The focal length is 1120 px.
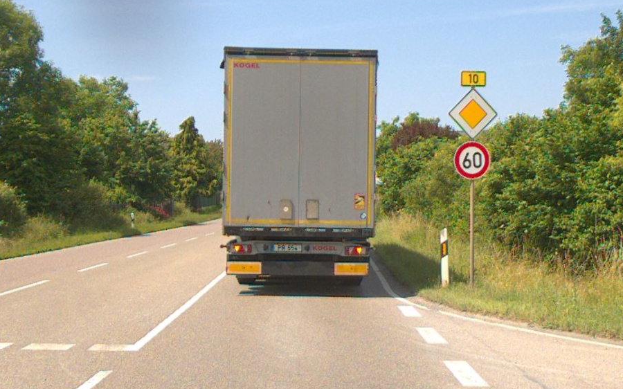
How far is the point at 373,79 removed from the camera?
18151 mm

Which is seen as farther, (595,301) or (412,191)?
(412,191)

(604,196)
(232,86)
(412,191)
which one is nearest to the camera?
(232,86)

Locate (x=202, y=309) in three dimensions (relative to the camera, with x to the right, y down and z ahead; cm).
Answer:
(-158, 159, 1617)

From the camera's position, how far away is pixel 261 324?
46.9 feet

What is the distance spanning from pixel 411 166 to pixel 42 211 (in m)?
18.3

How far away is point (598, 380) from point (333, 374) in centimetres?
238

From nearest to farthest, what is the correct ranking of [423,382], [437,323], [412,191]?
[423,382], [437,323], [412,191]

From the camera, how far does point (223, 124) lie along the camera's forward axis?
18.1 m

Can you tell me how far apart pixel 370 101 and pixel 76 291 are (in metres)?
6.04

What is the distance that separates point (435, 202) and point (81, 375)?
122 feet

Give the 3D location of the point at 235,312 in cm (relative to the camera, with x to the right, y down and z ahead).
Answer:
(-107, 159, 1573)

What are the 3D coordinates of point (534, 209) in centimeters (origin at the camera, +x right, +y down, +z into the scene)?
(533, 34, 2664)

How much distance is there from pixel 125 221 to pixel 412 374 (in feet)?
163

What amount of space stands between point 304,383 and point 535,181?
16.5 m

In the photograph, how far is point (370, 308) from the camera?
54.3 feet

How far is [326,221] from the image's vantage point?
59.5 feet

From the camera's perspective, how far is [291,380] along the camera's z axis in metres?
9.89

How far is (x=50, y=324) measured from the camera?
46.2ft

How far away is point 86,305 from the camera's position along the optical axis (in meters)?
16.7

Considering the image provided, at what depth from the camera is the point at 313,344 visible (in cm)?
1229

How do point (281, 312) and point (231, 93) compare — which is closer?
point (281, 312)

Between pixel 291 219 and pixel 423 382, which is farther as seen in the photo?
pixel 291 219
